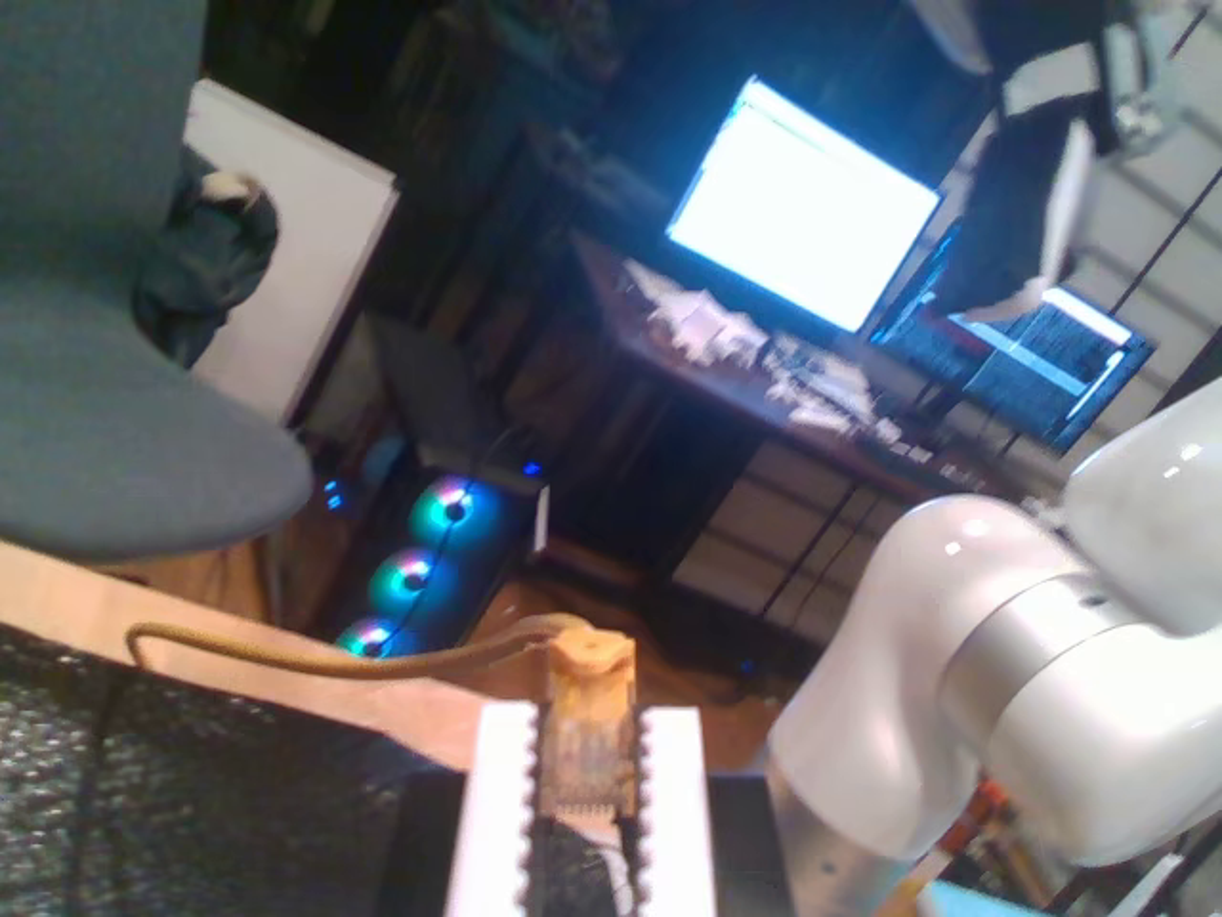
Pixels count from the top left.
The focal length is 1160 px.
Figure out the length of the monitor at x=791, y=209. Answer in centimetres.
43 centimeters.
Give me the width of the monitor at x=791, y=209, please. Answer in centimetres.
30 centimeters.
